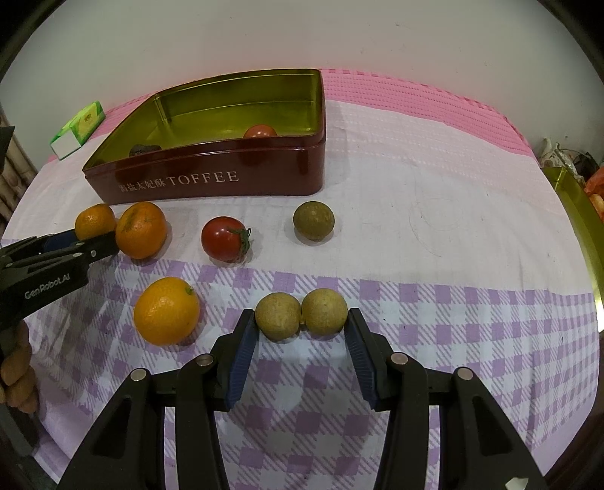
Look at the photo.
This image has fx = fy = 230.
Of the point at (x=302, y=127) and the point at (x=142, y=166), which is a longer way from the camera? -> The point at (x=302, y=127)
Of the point at (x=448, y=313) and the point at (x=338, y=409), which is a longer way from the camera? -> The point at (x=448, y=313)
dist the point at (x=283, y=146) to the point at (x=338, y=409)? -> Around 15.4 cm
The point at (x=265, y=340) — depth? -> Around 12.0 cm
What depth would a depth sensor at the camera report for the point at (x=302, y=208)? -> Around 13.9 cm
Tell me the distance between the point at (x=142, y=166) and the point at (x=265, y=340). -> Around 15.6 cm
